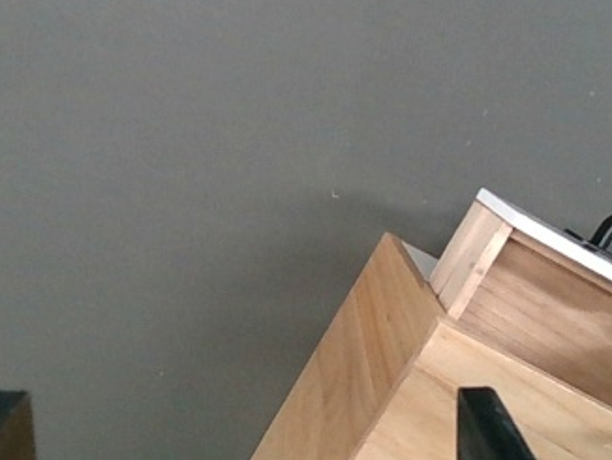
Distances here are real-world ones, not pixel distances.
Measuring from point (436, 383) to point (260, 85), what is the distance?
289 mm

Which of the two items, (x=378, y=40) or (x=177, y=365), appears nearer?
(x=378, y=40)

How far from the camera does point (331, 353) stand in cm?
62.2

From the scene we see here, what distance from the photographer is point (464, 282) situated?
47.5 cm

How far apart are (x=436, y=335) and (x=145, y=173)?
30.1cm

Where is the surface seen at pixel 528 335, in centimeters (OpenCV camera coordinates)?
(16.1, 7.5, 53.8)

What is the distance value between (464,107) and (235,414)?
346 mm

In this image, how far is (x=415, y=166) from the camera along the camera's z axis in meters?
0.633

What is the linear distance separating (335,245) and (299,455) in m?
0.178

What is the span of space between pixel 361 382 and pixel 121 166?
0.273 m

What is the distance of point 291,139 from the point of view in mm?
621

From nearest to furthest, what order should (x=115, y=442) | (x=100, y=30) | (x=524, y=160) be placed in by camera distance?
(x=100, y=30)
(x=524, y=160)
(x=115, y=442)

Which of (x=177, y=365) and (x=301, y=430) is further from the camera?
(x=177, y=365)

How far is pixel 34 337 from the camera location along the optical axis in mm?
658

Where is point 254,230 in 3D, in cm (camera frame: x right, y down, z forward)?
(-4.6, -0.1, 64.1)

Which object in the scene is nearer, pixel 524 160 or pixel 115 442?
pixel 524 160

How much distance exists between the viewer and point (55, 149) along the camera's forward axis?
0.613m

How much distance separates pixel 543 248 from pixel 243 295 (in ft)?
0.942

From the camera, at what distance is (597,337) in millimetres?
542

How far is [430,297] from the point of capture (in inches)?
19.35

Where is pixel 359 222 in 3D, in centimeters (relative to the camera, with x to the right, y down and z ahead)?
(4.7, -0.8, 64.4)

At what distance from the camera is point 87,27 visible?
23.07 inches

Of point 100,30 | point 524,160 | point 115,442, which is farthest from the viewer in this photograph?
point 115,442
